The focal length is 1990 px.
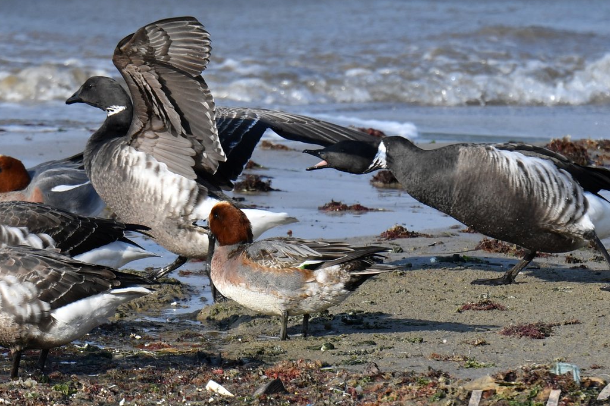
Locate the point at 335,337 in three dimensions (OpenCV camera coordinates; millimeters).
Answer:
(198, 867, 12759)

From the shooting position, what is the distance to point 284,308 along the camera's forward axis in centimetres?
1258

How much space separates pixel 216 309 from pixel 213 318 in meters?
0.29

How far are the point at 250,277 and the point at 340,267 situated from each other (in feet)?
2.13

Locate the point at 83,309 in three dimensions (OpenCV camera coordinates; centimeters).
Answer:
(-128, 62, 1147)

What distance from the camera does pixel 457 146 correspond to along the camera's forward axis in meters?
15.5

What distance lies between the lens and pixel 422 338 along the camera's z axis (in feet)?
40.8

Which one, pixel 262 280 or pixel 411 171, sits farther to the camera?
pixel 411 171

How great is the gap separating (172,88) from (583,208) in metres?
3.36

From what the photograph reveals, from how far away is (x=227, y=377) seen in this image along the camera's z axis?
434 inches

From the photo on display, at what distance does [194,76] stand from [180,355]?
3.73 m

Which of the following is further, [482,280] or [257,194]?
[257,194]

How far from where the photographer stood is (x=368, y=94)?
34.0m

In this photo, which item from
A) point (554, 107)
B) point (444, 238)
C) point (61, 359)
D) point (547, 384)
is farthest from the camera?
point (554, 107)

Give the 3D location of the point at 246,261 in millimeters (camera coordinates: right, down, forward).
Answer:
(-373, 377, 12709)

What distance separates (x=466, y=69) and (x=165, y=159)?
19.1 m

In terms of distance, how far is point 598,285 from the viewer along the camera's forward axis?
15.0 m

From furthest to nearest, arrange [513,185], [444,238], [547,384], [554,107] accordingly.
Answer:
[554,107] → [444,238] → [513,185] → [547,384]

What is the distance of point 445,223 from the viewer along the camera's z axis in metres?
19.6

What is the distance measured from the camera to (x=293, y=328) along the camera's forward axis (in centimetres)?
1372

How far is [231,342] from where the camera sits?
12960 millimetres

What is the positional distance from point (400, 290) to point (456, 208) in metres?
0.82

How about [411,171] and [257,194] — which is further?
[257,194]
